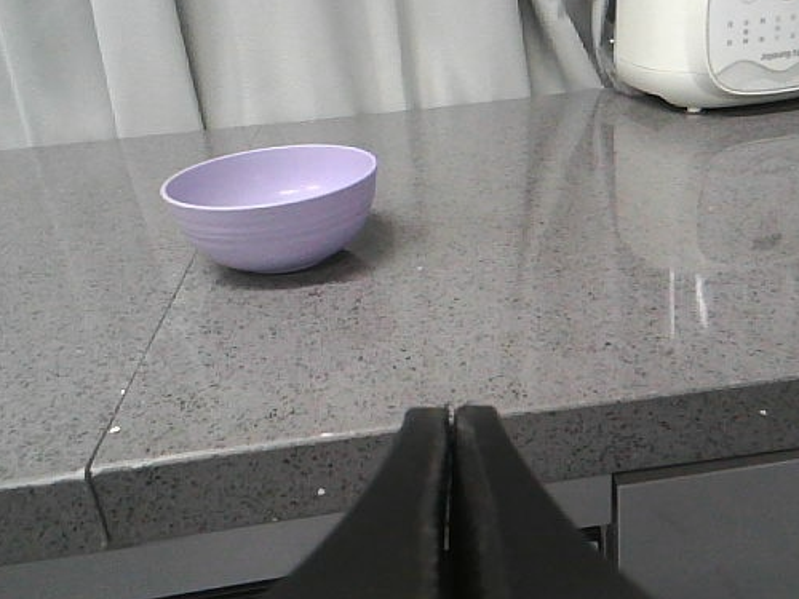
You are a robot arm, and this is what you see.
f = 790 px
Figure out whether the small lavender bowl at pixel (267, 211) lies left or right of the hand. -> For the small lavender bowl at pixel (267, 211), it's left.
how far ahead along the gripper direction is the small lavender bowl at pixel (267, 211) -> Around 32.6 centimeters to go.
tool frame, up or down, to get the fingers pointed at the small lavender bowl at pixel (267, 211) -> In the gripper frame, the vertical direction toward the small lavender bowl at pixel (267, 211) is down.
